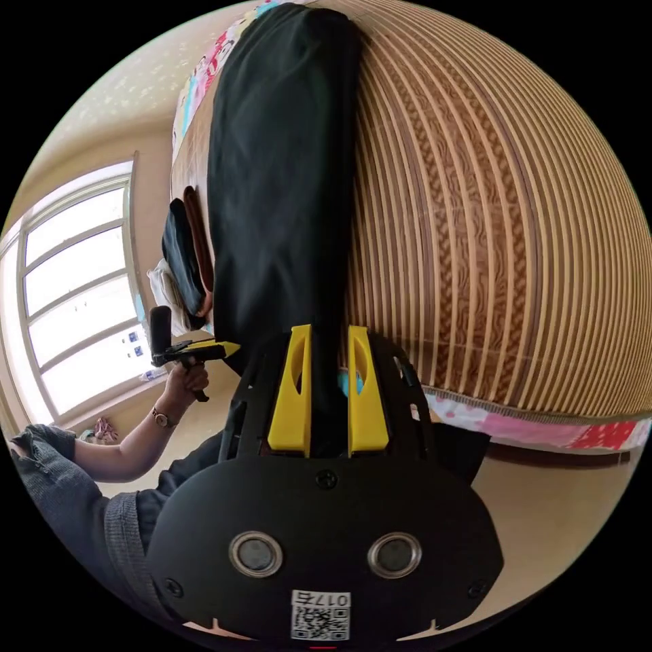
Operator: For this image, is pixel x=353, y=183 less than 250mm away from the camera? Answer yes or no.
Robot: Yes
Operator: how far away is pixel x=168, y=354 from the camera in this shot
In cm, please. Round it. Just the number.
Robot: 27
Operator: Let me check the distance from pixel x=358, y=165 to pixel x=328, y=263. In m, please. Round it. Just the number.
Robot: 0.09
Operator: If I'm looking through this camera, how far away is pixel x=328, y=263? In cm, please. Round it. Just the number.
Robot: 15
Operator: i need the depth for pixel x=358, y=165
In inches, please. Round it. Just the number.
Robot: 4
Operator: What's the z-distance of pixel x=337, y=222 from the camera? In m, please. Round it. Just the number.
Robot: 0.13
